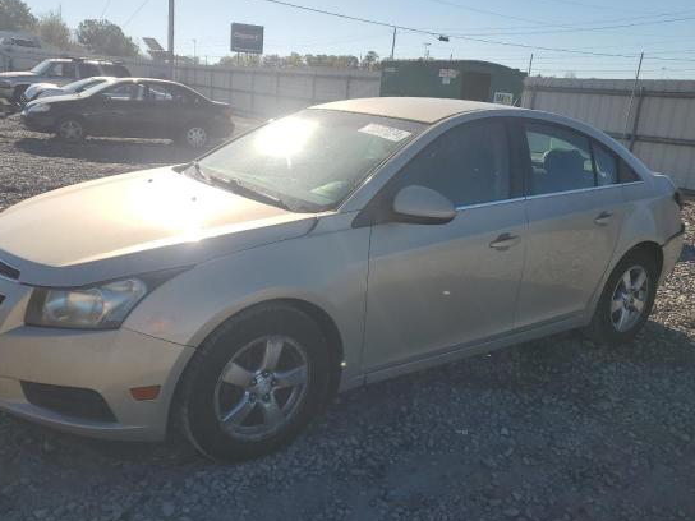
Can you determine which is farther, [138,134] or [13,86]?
[13,86]

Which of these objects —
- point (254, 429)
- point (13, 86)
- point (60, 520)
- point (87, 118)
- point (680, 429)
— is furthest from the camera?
point (13, 86)

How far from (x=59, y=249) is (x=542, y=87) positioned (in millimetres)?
15079

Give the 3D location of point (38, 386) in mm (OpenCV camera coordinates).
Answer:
(-1260, 514, 2550)

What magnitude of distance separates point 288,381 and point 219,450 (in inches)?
16.9

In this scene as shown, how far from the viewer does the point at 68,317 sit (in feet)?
8.19

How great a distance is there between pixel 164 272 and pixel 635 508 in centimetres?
233

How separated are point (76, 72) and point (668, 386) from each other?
21653 mm

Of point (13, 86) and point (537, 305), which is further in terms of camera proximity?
point (13, 86)

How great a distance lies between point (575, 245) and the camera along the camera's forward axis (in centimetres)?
400

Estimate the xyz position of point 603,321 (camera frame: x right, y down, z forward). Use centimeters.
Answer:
(179, 42, 449)

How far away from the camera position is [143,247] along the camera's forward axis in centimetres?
262

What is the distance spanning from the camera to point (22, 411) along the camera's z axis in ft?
8.52

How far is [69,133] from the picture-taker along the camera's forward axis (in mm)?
13693

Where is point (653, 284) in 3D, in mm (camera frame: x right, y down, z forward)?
(2246, 174, 4736)

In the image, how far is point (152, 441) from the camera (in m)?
2.66

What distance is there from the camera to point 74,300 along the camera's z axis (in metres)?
2.50

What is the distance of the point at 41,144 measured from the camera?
43.1 ft

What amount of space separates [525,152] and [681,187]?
1121cm

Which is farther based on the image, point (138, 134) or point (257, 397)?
point (138, 134)

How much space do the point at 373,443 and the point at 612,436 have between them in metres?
1.35

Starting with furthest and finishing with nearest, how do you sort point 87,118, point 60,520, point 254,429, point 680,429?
point 87,118, point 680,429, point 254,429, point 60,520

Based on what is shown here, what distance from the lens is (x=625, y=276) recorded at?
4527mm
